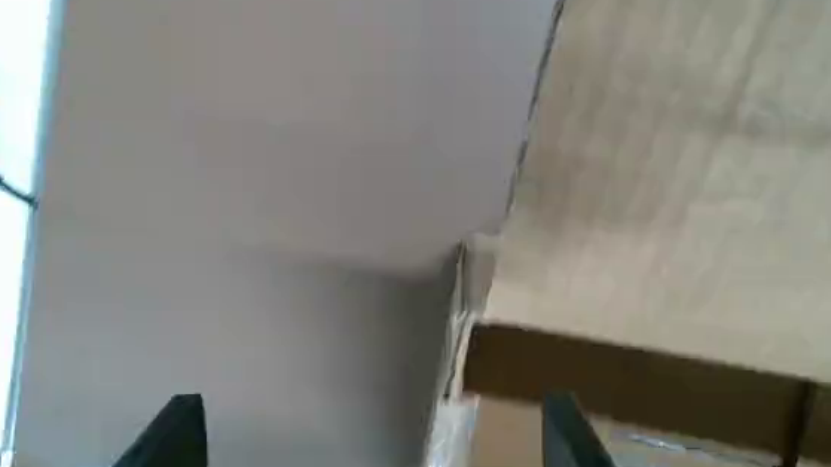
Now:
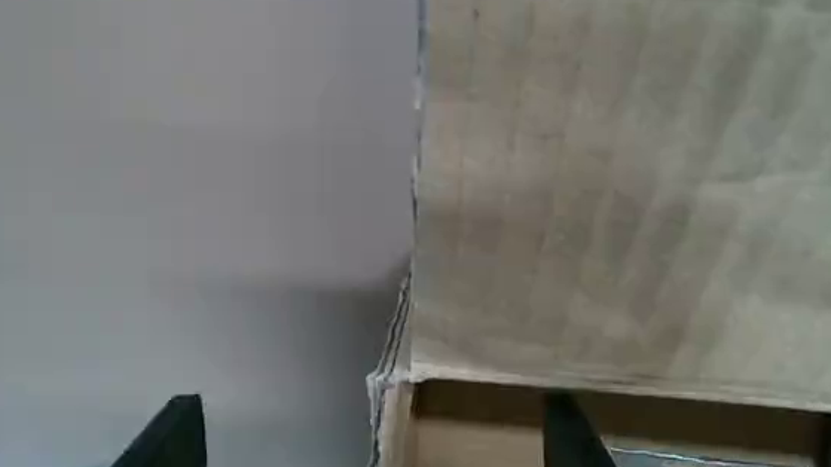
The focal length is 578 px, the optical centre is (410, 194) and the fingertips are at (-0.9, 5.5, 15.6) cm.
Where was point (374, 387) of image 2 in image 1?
[457, 325]
